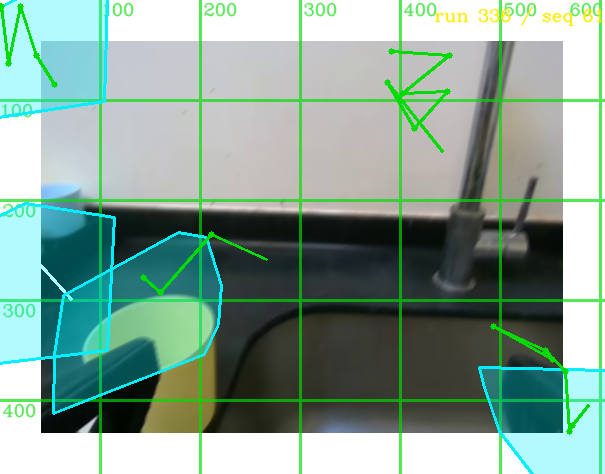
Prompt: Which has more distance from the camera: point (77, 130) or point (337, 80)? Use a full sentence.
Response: Of point (337, 80) and point (77, 130), the camera is farther from point (77, 130).

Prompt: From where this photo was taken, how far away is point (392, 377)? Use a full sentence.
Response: Point (392, 377) lies at roughly 412 millimeters from the camera.

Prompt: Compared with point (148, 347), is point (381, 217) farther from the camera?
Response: Yes

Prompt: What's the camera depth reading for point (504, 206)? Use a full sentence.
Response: Measured from the camera, point (504, 206) is 470 millimeters away.

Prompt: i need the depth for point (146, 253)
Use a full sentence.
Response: Point (146, 253) has a depth from the camera of 515 millimeters.

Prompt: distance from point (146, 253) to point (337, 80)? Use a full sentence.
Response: Point (146, 253) and point (337, 80) are 347 millimeters apart.

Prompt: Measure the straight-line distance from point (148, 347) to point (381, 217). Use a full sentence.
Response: Measured in 3D, the distance from point (148, 347) to point (381, 217) is 417 millimeters.

